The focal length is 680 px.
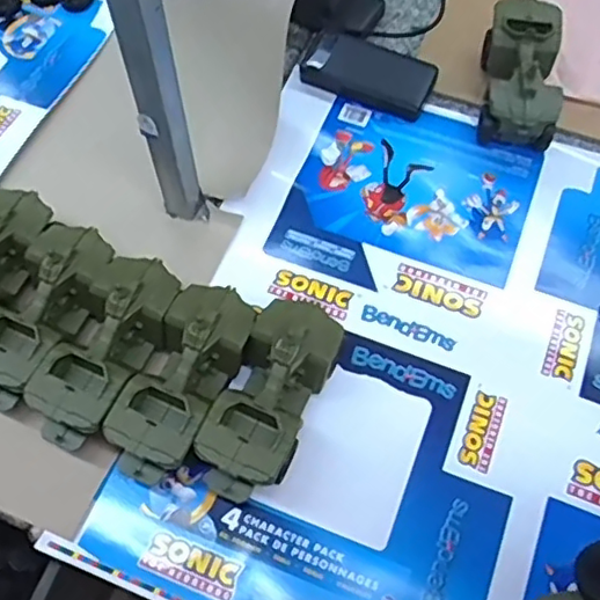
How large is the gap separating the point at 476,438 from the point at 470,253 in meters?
0.204

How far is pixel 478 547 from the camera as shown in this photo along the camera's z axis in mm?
598

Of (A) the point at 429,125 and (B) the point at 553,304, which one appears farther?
(A) the point at 429,125

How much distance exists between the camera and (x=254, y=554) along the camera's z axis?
59.7cm

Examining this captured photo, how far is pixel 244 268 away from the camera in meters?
0.742

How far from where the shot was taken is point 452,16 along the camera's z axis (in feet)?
2.644

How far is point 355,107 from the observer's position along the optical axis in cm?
82.1

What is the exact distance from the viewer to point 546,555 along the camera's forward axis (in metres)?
0.596

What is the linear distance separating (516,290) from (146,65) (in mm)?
423

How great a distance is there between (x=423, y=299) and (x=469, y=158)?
0.629ft

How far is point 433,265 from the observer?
2.383 ft

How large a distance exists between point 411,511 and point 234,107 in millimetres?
442

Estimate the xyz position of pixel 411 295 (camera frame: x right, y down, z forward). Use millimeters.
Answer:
(116, -3, 711)

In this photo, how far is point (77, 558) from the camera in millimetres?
593

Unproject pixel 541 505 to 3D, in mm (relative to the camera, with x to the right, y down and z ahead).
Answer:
(220, 188, 615)

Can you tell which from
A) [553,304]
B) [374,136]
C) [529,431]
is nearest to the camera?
[529,431]

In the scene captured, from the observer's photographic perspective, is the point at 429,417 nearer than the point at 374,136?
Yes

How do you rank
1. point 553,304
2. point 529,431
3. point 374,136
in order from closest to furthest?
point 529,431, point 553,304, point 374,136

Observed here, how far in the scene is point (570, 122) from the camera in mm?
848

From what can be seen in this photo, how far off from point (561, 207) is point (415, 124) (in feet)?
0.635

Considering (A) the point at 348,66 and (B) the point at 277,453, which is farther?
(A) the point at 348,66

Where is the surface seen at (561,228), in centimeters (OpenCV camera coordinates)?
(29.0, -7.8, 76.1)

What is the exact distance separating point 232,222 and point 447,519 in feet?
1.243
